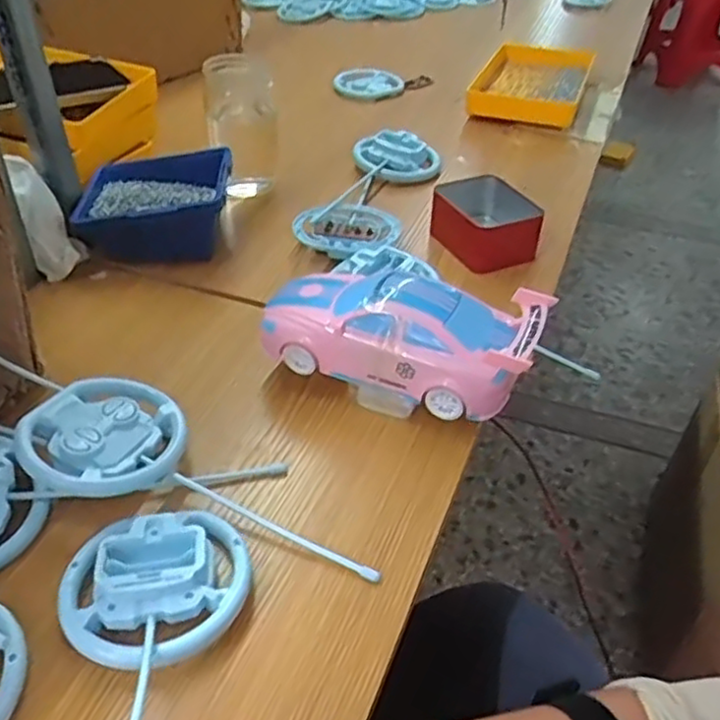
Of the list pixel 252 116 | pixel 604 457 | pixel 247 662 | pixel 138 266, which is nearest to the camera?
pixel 247 662

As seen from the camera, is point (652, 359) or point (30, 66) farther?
point (652, 359)

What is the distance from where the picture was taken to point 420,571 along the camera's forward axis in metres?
0.423

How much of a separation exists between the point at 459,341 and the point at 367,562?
15.2 cm

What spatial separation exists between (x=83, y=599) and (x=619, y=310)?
1525 mm

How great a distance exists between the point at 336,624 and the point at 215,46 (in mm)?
914

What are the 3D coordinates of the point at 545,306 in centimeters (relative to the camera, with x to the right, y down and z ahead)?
(12.8, -3.7, 48.2)

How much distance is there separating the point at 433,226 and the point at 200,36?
55.4 cm

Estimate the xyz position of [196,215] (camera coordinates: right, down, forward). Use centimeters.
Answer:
(-14.6, -12.8, 62.1)

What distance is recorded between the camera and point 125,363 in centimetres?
59.3

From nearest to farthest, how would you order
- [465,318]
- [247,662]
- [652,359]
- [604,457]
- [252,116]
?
1. [247,662]
2. [465,318]
3. [252,116]
4. [604,457]
5. [652,359]

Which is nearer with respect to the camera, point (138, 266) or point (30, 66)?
point (30, 66)

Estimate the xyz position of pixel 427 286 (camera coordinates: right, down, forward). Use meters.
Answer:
(0.047, -0.051, 0.485)

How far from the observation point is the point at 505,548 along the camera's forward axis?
4.185 feet

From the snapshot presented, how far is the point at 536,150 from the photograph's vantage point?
33.78 inches

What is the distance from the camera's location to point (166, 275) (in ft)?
2.153

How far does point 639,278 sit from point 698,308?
0.153 metres

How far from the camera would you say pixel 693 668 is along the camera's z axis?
102.6 centimetres

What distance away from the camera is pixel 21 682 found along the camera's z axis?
1.181ft

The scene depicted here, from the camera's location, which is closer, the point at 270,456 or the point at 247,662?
the point at 247,662

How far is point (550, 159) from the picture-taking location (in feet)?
2.813

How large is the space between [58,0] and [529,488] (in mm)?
1105

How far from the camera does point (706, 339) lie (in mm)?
1617
